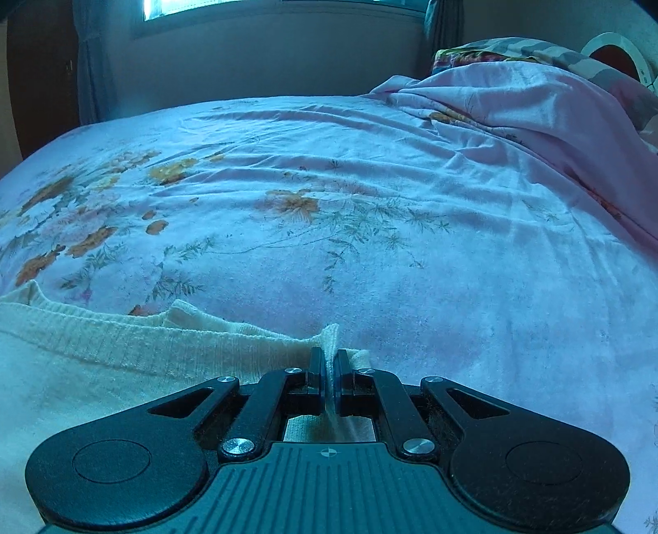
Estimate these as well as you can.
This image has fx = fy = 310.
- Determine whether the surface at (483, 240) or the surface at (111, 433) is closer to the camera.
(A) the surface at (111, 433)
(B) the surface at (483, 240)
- (A) the surface at (111, 433)
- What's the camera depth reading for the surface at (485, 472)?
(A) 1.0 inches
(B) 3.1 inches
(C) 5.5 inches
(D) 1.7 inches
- (D) 1.7 inches
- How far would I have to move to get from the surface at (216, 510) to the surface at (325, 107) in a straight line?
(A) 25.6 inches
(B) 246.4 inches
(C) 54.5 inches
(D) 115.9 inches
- (A) 25.6 inches
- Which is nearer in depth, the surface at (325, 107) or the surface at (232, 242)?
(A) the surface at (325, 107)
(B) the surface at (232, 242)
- (B) the surface at (232, 242)
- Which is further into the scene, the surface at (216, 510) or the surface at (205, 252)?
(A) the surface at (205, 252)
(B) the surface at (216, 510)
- (A) the surface at (205, 252)
